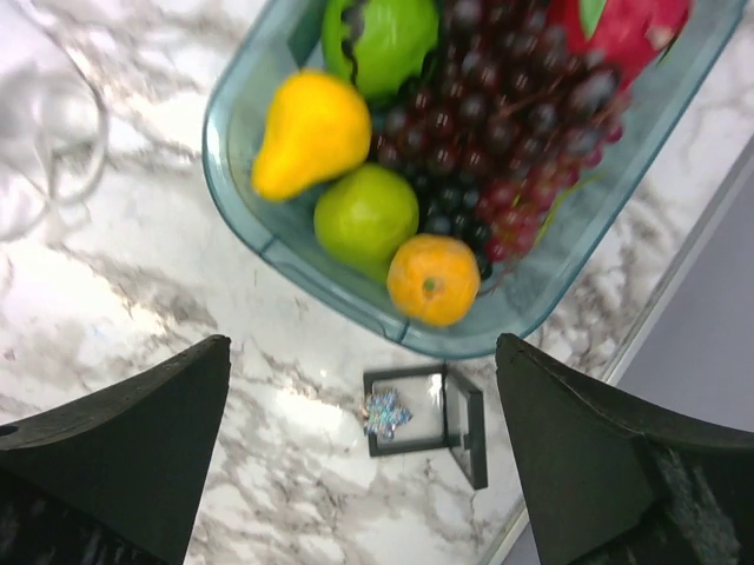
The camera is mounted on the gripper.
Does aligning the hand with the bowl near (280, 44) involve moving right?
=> nope
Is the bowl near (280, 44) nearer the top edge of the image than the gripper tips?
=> yep
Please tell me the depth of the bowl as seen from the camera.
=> 28.4 centimetres
